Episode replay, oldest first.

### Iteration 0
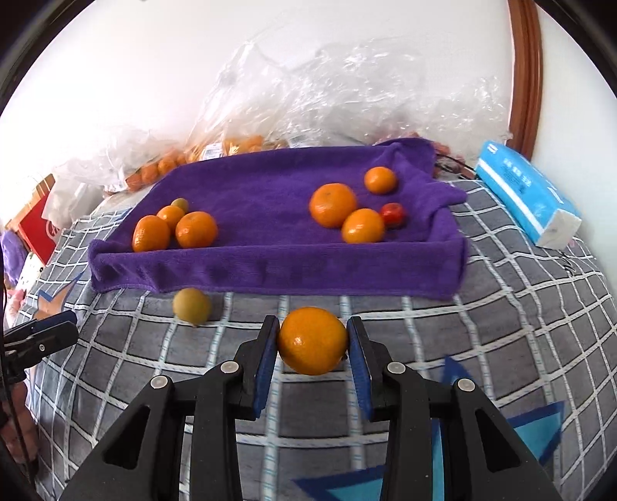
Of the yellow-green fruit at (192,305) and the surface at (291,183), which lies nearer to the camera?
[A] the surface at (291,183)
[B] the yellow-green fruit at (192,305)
B

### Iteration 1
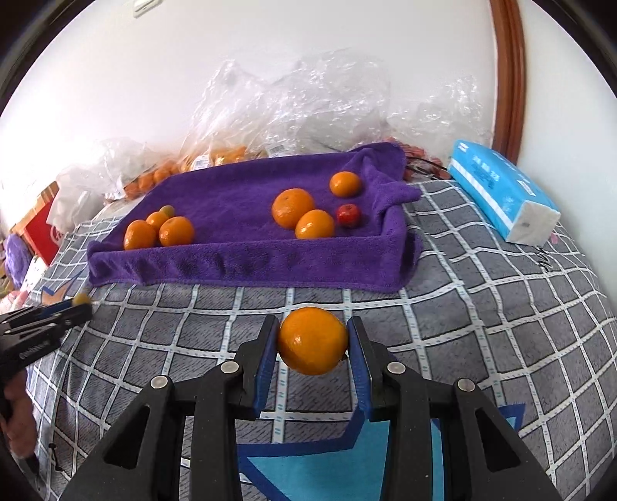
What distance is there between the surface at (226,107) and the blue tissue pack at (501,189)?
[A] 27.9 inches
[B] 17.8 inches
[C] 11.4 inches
B
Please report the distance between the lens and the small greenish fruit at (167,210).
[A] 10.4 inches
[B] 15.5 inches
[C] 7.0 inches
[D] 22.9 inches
A
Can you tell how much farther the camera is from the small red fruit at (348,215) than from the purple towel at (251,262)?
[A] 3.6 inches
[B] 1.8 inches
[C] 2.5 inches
B
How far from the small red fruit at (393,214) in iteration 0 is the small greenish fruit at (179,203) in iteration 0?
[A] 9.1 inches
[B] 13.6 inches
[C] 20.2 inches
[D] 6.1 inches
A
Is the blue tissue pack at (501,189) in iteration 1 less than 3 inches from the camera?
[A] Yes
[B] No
B
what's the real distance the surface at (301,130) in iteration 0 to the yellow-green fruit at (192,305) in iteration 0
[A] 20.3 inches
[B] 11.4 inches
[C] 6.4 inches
B
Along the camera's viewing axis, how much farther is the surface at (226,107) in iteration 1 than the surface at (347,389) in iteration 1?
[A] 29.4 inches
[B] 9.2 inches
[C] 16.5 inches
B
